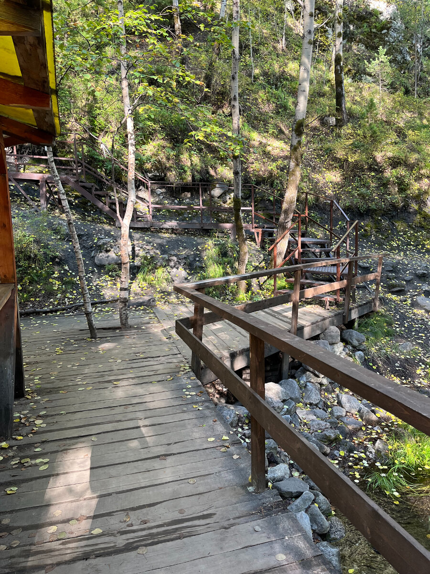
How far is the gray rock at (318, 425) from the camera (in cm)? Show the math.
Endpoints: (307, 425), (330, 424)
Actual span ≈ 30.0 cm
Span in the image = sqrt((330 - 307)^2 + (425 - 424)^2) = 23 px
Focal length ≈ 350 px
Distance from the camera = focal length * actual span / span in the image = 350 * 30.0 / 23 = 456.5 cm
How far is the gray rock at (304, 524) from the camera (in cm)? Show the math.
Endpoints: (294, 513), (312, 539)
Actual span ≈ 20.6 cm
Span in the image = sqrt((312 - 294)^2 + (539 - 513)^2) = 32 px
Distance from the camera = focal length * actual span / span in the image = 350 * 20.6 / 32 = 225.3 cm
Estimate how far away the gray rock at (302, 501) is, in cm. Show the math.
Endpoints: (291, 512), (312, 493)
Actual span ≈ 22.0 cm
Span in the image = sqrt((312 - 291)^2 + (512 - 493)^2) = 28 px
Distance from the camera = focal length * actual span / span in the image = 350 * 22.0 / 28 = 275.0 cm
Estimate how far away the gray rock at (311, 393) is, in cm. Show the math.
Endpoints: (311, 383), (311, 404)
Actual span ≈ 32.0 cm
Span in the image = 404 - 383 = 21 px
Distance from the camera = focal length * actual span / span in the image = 350 * 32.0 / 21 = 533.3 cm
